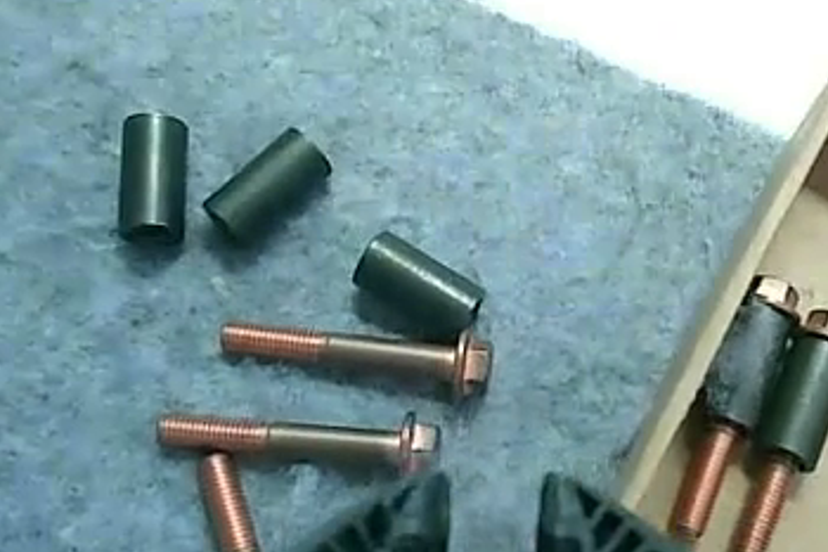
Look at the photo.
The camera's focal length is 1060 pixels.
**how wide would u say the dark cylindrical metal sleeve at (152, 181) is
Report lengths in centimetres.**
1.7 cm

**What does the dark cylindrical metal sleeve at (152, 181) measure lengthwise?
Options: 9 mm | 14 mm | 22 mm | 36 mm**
36 mm

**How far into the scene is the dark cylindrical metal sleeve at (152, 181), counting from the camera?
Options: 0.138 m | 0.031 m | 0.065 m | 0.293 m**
0.293 m

